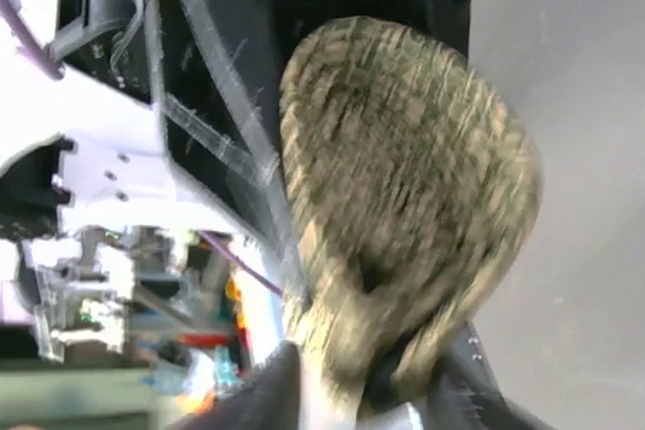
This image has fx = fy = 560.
For the fabric at column 415, row 184, the width is 5.6 cm.
The depth of the fabric at column 415, row 184 is 14.0 cm.
Physically, the fabric at column 415, row 184 is about 9.5 cm in length.
